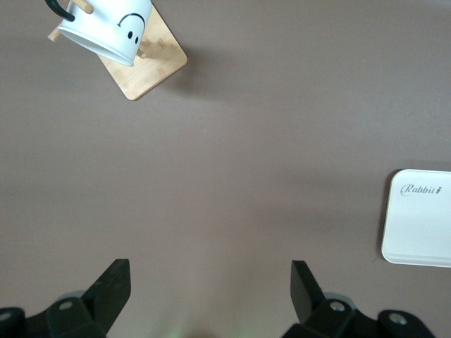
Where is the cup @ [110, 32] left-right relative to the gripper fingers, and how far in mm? left by 129
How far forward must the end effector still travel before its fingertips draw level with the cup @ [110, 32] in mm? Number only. 174
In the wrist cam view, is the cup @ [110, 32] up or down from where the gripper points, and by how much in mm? up by 213
